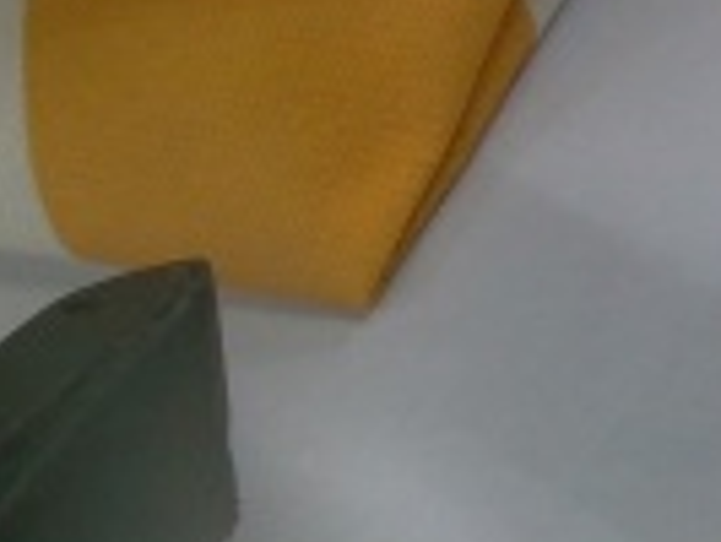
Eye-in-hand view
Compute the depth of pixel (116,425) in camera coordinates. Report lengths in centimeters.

Roughly 8.1 centimeters from the viewpoint.

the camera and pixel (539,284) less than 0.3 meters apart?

yes

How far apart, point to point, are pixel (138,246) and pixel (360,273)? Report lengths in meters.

0.025 meters

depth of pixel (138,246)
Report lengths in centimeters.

Estimated at 14.2 centimeters.

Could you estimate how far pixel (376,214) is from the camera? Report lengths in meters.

0.137 meters from the camera.

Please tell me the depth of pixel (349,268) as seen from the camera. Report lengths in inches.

Around 5.4 inches.

